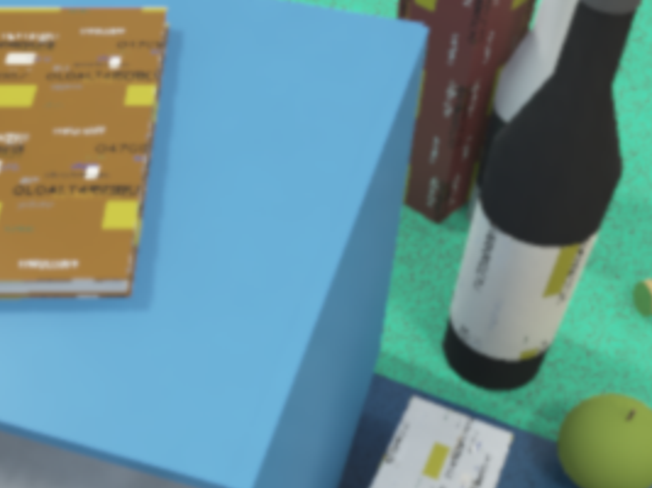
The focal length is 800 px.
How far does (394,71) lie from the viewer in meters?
0.389

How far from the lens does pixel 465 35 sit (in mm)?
584

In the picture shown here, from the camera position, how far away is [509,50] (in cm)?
62.9

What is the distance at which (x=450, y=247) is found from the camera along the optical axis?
0.687 metres

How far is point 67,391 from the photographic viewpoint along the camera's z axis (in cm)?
25.5

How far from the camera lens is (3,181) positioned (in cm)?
31.1

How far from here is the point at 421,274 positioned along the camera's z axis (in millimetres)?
664
